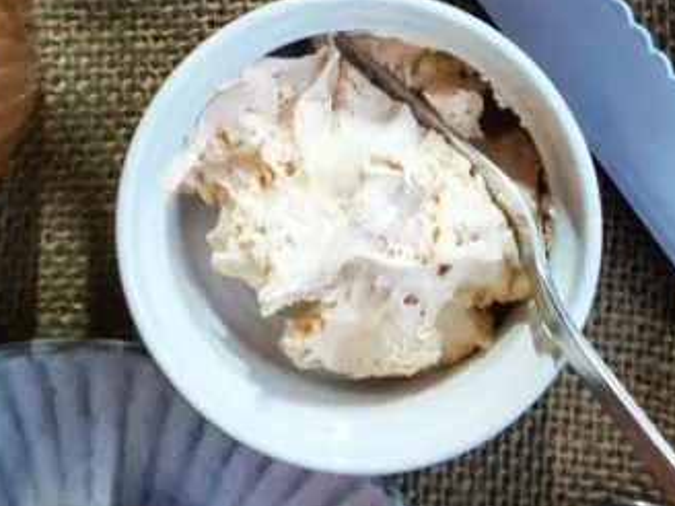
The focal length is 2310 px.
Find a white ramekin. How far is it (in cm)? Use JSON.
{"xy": [225, 309], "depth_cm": 40.0}
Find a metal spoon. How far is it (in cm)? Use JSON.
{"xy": [643, 428], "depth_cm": 39.6}
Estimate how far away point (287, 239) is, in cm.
38.3
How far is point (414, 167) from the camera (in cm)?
38.8
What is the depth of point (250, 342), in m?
0.399
